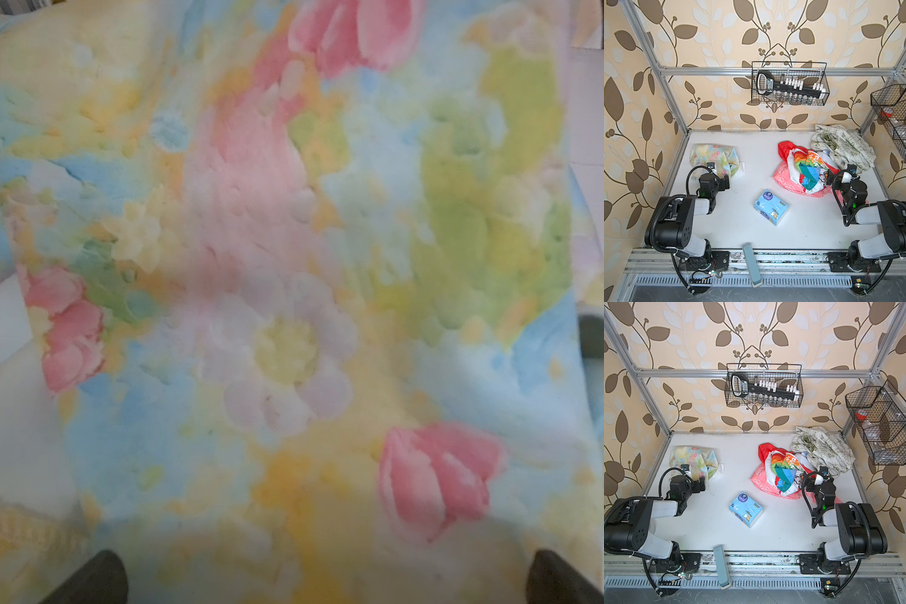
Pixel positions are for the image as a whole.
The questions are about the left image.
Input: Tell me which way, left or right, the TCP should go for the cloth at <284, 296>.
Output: left
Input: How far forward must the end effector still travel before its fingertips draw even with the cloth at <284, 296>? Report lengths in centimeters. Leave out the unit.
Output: 5.1
